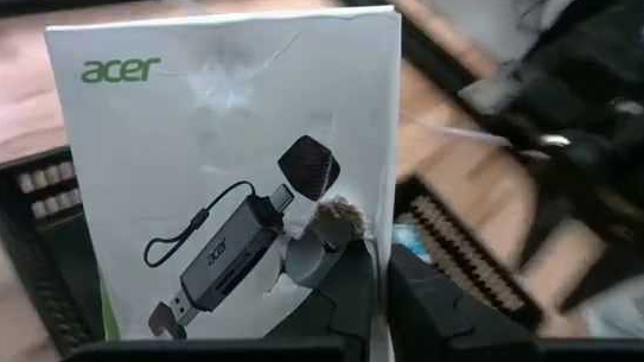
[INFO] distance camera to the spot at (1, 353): 21.3 centimeters.
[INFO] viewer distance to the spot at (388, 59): 9.1 centimeters.
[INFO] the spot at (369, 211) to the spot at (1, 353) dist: 23.4 centimeters.
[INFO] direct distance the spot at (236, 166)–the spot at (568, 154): 19.1 centimeters.
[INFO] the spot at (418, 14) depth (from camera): 59.1 centimeters.
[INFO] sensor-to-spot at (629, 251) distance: 20.6 centimeters.
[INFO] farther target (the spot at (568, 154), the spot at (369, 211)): The spot at (568, 154).
